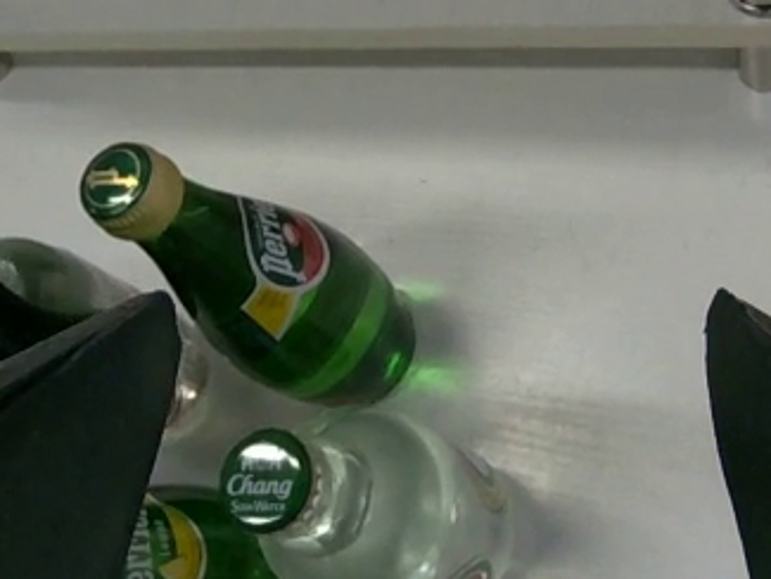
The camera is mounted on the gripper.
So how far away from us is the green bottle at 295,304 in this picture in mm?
331 mm

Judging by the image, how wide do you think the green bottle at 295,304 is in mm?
53 mm

